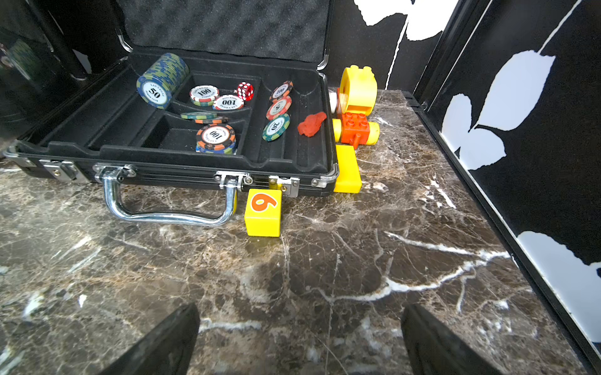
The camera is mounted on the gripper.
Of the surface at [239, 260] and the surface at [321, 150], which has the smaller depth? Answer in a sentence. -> The surface at [239, 260] is in front.
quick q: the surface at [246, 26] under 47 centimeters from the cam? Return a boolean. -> true
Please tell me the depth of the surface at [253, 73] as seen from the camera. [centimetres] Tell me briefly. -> Looks like 30 centimeters.
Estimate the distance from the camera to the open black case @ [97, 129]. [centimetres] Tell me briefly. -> Approximately 22 centimeters.
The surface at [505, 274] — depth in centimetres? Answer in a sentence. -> That's 18 centimeters.
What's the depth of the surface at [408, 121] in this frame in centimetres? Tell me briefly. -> Looks like 31 centimeters.
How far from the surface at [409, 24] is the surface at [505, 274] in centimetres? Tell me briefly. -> Around 35 centimeters, point to point.
